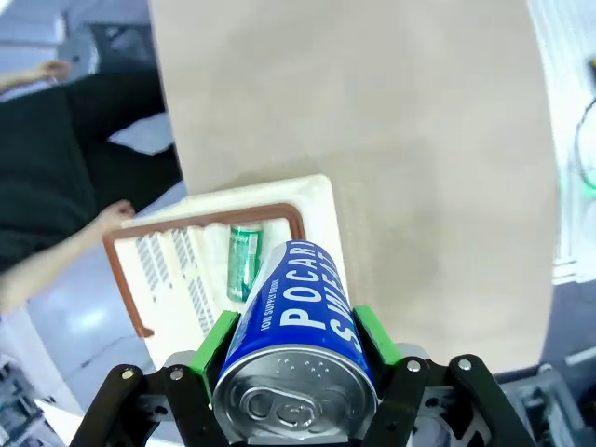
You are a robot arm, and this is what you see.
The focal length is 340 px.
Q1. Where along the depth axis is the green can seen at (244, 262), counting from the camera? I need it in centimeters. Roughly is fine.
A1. 51

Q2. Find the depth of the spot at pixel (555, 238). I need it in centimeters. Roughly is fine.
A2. 42

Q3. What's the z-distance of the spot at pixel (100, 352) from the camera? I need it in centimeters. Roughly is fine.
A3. 210

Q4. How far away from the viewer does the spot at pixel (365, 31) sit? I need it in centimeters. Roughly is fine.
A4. 41

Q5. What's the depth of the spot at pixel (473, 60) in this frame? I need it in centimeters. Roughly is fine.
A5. 38

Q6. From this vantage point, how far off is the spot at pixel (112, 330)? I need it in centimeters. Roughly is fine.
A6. 197

